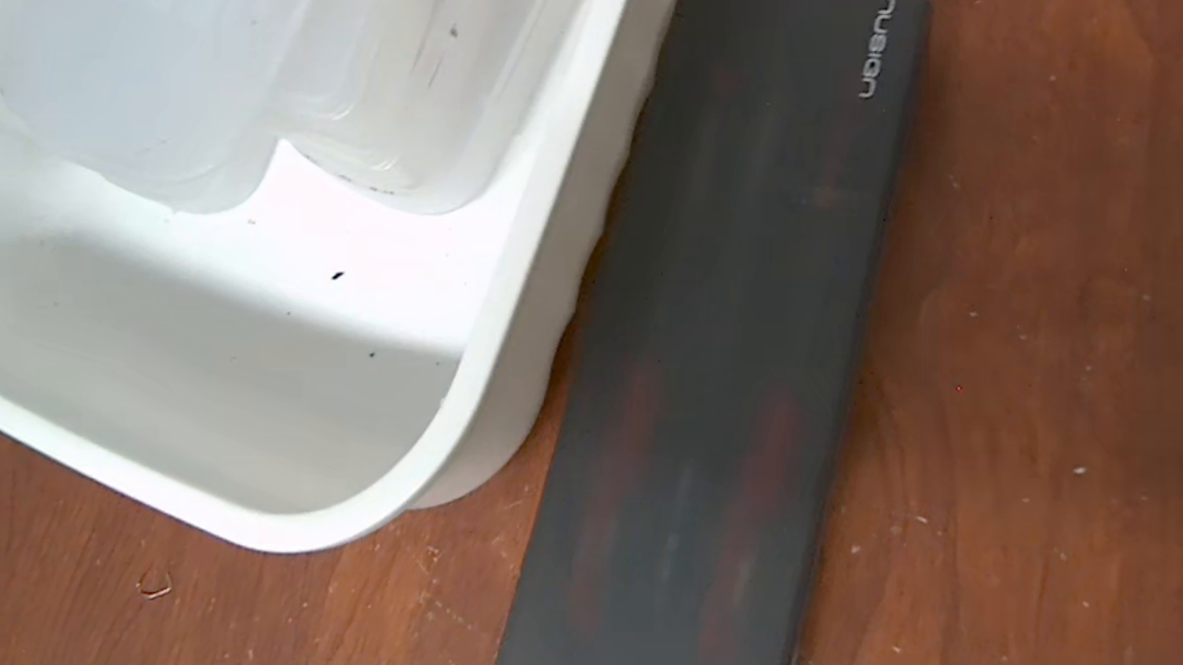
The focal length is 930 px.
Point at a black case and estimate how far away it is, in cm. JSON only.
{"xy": [649, 643], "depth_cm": 21.7}
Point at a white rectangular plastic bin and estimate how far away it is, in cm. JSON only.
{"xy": [283, 362], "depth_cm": 29.6}
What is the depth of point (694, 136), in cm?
24.6
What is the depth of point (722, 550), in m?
0.217
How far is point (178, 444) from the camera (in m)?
0.245
